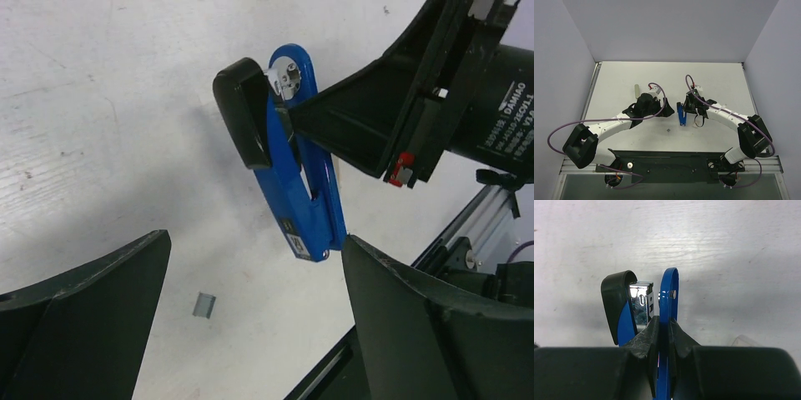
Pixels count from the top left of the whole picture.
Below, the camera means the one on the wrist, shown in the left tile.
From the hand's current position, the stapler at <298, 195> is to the right.
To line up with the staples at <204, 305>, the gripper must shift left.
